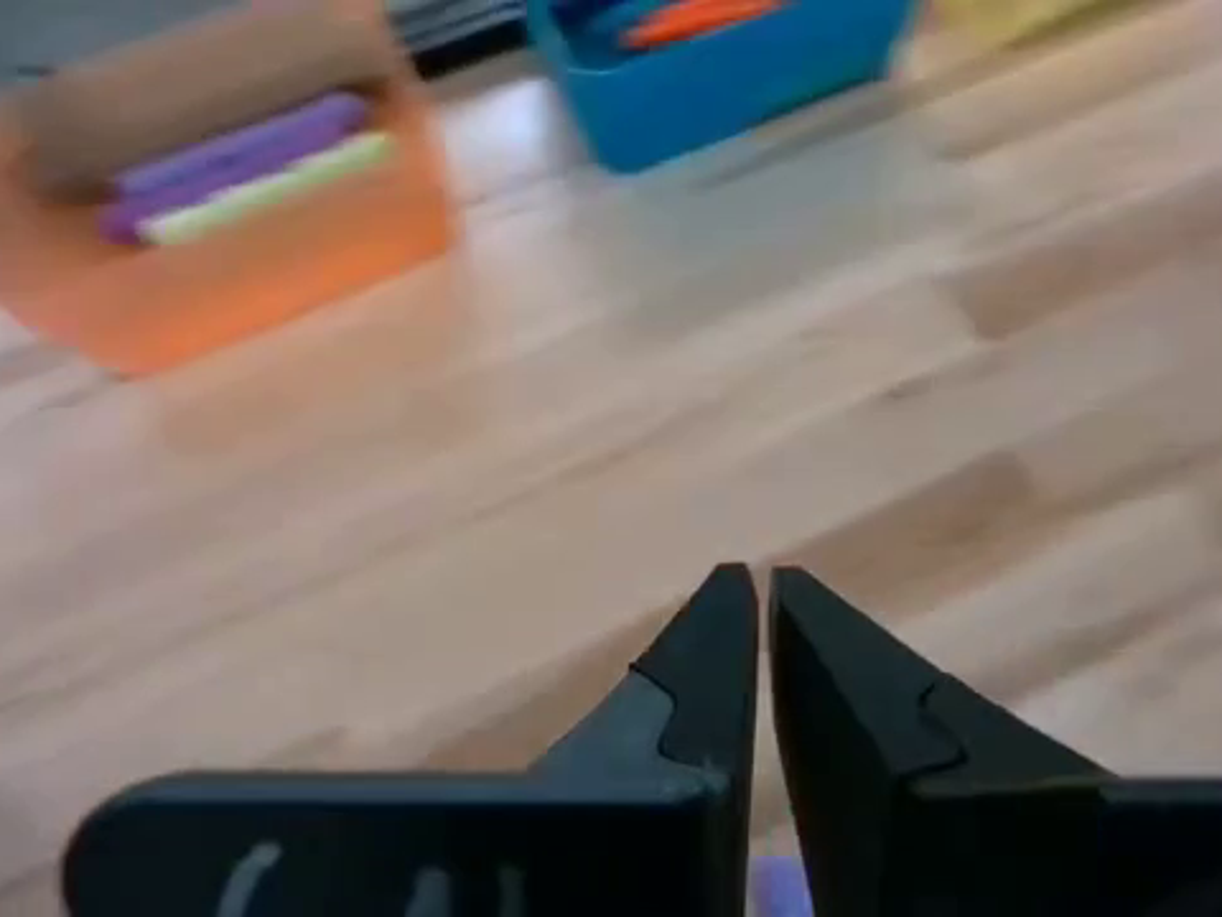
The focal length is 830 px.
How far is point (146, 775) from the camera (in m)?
0.296
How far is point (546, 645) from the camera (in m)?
0.312
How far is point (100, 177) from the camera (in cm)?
39.7
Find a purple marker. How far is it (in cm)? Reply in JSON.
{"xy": [337, 113], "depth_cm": 40.9}
